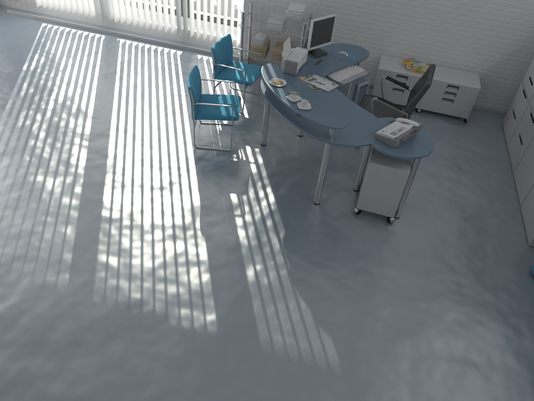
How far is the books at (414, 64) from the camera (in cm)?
577.7
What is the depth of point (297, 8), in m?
5.749
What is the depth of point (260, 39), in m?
6.053
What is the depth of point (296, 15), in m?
5.784
